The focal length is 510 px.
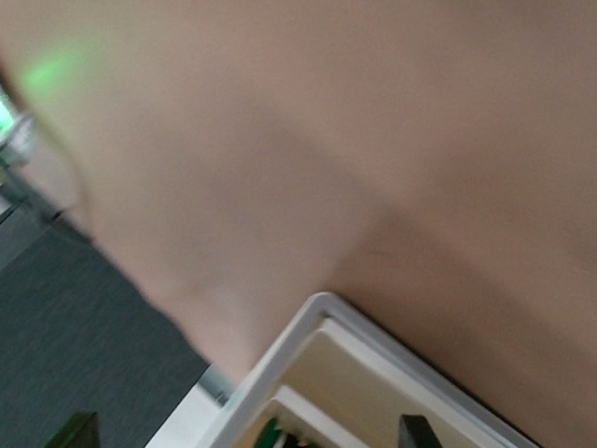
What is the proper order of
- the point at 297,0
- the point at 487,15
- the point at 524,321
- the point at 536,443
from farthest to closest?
the point at 536,443 → the point at 524,321 → the point at 297,0 → the point at 487,15

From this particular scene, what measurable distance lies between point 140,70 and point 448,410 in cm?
34.3

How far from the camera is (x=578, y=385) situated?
317 millimetres

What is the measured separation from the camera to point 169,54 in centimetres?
32.7

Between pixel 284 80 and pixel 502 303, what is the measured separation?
0.183 meters

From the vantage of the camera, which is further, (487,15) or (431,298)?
(431,298)

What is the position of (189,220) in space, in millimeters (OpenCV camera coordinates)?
(-104, -3, 480)

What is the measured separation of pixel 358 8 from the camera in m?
0.229

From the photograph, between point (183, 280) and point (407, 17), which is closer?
point (407, 17)

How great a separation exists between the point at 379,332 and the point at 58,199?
491 mm

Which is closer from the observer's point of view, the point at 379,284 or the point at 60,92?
the point at 379,284

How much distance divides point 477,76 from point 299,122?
11.1 cm

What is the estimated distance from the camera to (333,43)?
0.249 m

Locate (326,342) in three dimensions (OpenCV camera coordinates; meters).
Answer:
(0.022, 0.096, 0.407)

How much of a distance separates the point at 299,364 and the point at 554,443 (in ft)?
0.659

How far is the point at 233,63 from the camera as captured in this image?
298 millimetres

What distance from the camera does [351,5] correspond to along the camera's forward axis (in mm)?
230

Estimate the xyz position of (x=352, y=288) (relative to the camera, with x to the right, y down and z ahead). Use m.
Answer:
(0.042, 0.050, 0.393)

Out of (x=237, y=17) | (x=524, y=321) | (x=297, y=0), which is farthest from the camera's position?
(x=524, y=321)

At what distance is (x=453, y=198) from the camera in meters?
0.272

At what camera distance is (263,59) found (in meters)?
0.283

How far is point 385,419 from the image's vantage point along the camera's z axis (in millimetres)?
438

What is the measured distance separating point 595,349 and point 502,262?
0.243 feet
